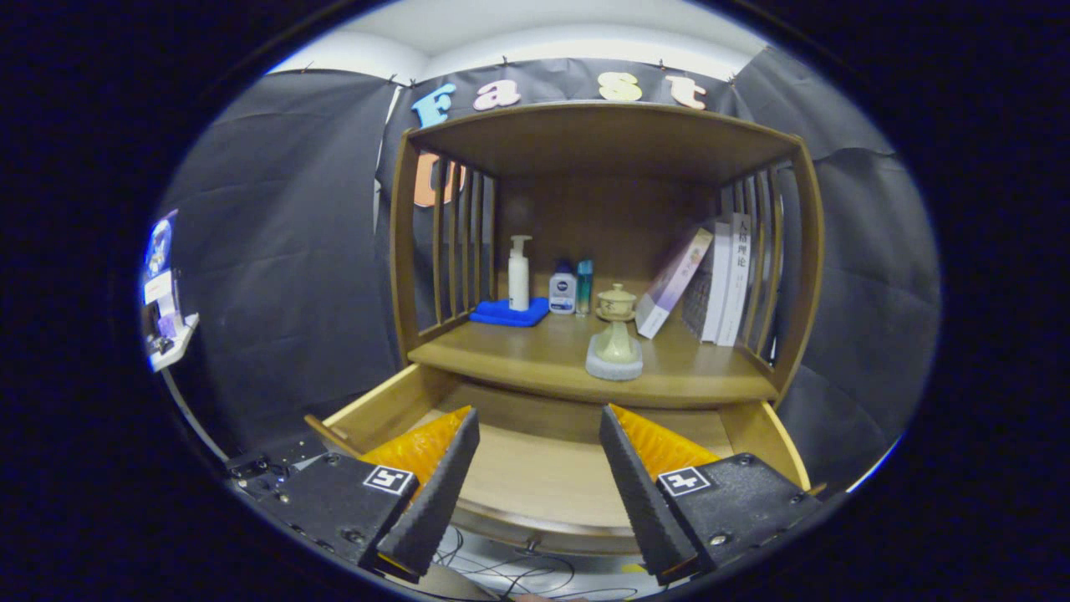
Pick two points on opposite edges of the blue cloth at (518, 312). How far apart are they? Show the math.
True size: about 15.9 cm
Edges: (473, 312), (547, 312)
Apparent size = 547 - 473 = 74 px
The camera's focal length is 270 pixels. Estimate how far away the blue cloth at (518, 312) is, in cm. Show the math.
Distance = focal length * true size / apparent size = 270 * 15.9 / 74 = 58.0 cm
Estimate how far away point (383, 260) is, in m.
0.96
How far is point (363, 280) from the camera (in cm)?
93.6
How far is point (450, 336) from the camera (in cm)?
45.4
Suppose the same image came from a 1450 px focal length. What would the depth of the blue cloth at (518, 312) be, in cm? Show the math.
Distance = focal length * true size / apparent size = 1450 * 15.9 / 74 = 311.6 cm
